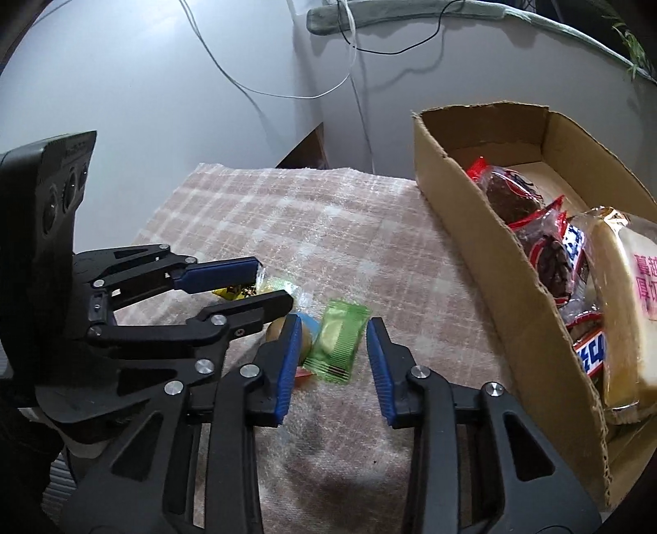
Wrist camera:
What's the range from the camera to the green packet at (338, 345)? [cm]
12.7

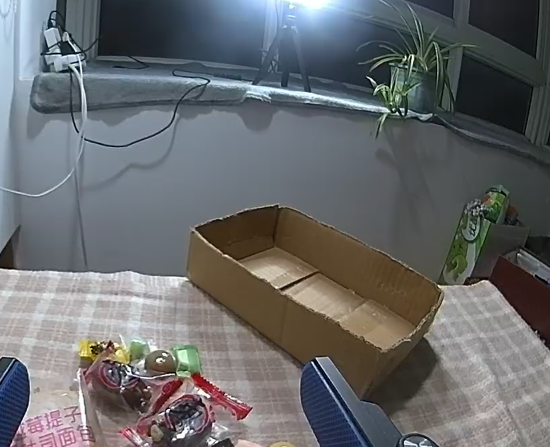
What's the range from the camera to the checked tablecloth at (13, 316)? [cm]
33.2

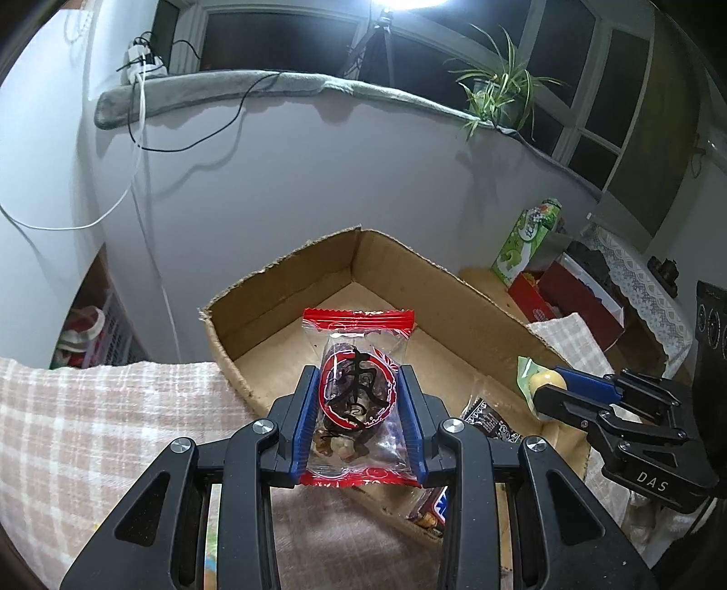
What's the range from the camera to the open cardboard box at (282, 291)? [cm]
20.6

